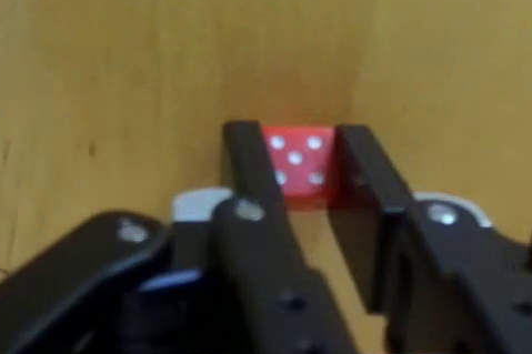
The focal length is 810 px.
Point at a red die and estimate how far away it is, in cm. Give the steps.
Location: (302, 144)
Edges: (298, 127), (299, 209)
Span in pixels = sqrt((299 - 298)^2 + (209 - 127)^2) = 82 px
True span ≈ 1.7 cm
Distance = focal length * true span / span in pixels = 810 * 1.7 / 82 = 16.8 cm
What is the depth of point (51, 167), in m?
0.183
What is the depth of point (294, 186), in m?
0.163
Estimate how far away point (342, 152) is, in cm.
15.6
